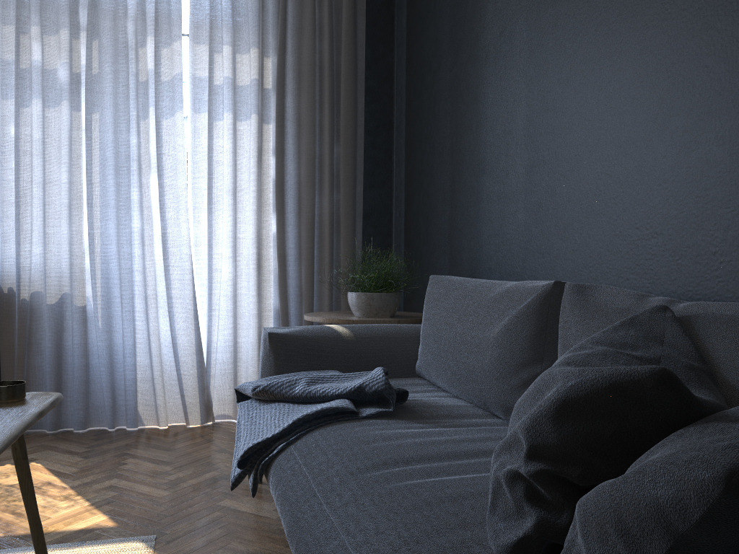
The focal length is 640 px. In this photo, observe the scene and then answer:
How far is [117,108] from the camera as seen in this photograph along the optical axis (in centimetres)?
319

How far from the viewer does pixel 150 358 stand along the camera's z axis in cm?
324

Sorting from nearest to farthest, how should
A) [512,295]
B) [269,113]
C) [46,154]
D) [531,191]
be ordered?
[512,295] < [531,191] < [46,154] < [269,113]

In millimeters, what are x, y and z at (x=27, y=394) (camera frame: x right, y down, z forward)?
(-730, 229, 1367)

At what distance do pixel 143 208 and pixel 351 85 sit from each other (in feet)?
4.23

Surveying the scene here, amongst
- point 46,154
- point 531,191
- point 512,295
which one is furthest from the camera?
point 46,154

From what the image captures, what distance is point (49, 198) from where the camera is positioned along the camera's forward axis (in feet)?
10.2

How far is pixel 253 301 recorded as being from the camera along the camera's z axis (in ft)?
11.3

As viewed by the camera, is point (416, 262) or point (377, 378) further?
point (416, 262)

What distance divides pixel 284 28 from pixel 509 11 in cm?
142

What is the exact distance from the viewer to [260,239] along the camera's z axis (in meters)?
3.41

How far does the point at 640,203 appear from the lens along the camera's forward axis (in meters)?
1.71

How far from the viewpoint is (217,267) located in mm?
3336

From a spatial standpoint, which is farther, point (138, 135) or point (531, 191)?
point (138, 135)

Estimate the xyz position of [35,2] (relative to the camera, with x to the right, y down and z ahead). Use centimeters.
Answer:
(-163, -139, 312)

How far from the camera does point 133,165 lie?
324cm

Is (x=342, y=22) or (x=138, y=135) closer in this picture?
(x=138, y=135)

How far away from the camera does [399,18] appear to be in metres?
3.72

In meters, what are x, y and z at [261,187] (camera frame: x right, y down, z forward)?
(-0.57, -0.53, 3.39)

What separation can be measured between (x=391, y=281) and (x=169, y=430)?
138 cm

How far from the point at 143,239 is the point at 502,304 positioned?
2121mm

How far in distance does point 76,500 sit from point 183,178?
169 cm

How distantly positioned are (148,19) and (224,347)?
1729mm
